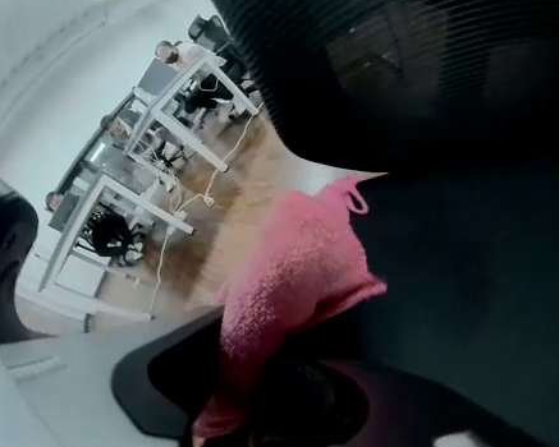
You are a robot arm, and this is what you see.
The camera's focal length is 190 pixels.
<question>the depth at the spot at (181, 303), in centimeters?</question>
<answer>99.5 centimeters</answer>
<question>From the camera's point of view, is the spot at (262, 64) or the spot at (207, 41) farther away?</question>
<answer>The spot at (207, 41)</answer>
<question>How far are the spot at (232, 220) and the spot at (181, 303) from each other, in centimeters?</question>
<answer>58.7 centimeters</answer>
